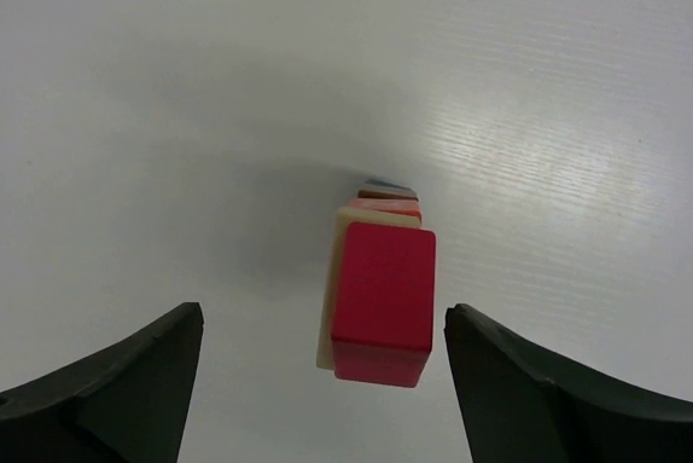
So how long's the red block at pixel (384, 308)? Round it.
5 centimetres.
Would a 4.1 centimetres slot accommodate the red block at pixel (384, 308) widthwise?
Yep.
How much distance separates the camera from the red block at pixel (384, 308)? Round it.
15 centimetres.
